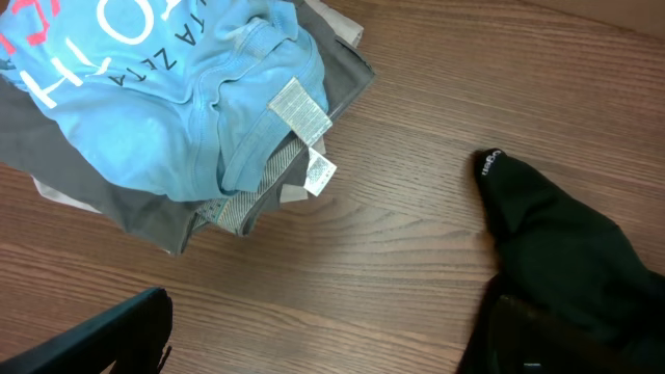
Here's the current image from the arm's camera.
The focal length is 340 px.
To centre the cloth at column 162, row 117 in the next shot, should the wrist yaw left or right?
left

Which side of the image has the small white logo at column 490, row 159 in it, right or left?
right

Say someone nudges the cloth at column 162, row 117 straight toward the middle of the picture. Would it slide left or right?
right

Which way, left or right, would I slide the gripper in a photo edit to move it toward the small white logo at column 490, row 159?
right

